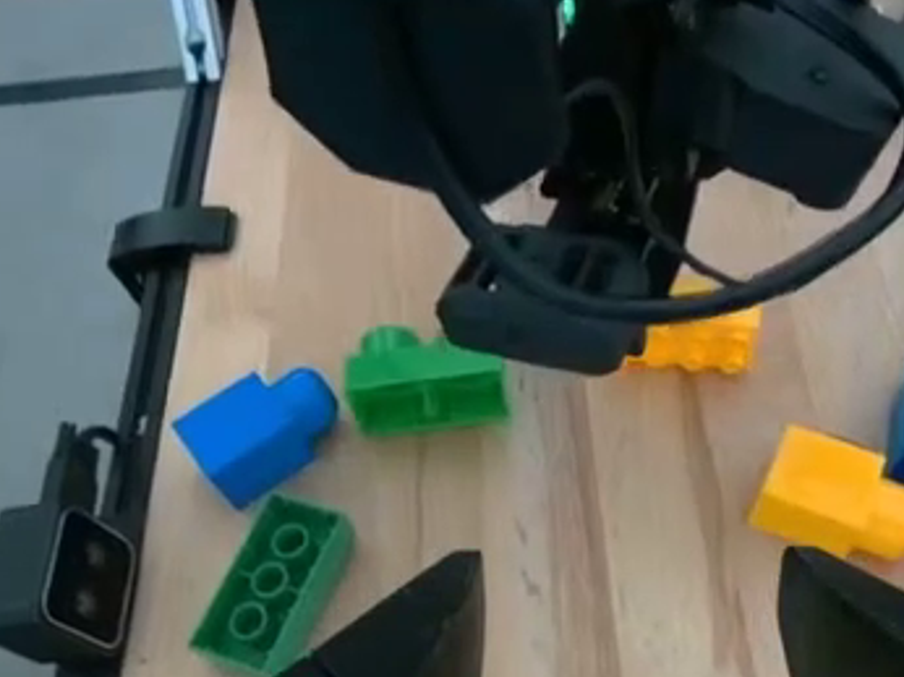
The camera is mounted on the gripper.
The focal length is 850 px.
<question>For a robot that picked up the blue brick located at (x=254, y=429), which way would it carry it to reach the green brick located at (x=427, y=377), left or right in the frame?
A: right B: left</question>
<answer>A</answer>
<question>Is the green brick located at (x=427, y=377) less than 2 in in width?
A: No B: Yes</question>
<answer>B</answer>
